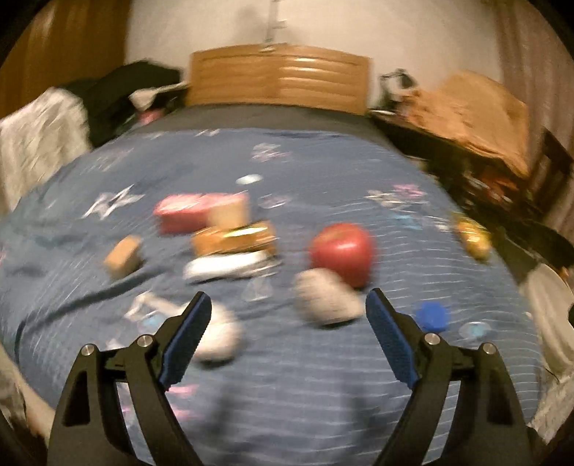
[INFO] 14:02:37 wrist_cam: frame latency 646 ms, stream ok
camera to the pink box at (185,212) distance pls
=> The pink box at (185,212) sits about 28.5 cm away.
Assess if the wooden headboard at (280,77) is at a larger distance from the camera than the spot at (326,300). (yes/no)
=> Yes.
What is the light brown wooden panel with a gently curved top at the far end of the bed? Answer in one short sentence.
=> It is the headboard of the bed.
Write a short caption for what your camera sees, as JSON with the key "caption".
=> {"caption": "A robot gripper reaches over a bed with a patterned blue cover and assorted small objects scattered on it."}
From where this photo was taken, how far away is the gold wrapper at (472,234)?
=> Estimated at 29.2 cm.
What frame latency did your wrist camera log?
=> 646 ms
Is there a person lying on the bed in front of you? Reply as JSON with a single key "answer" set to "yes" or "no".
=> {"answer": "no"}
